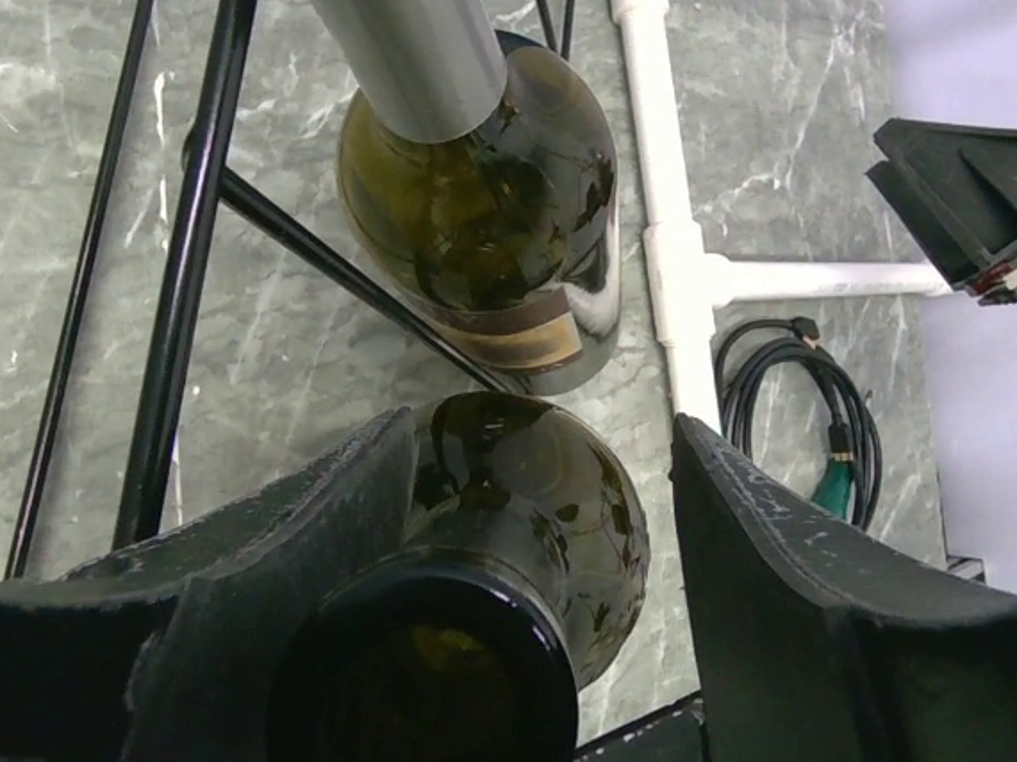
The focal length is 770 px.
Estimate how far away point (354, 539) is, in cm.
10.8
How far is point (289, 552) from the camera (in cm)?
8.4
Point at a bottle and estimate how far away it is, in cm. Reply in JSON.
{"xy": [473, 172], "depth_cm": 17.1}
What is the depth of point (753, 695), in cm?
8.3
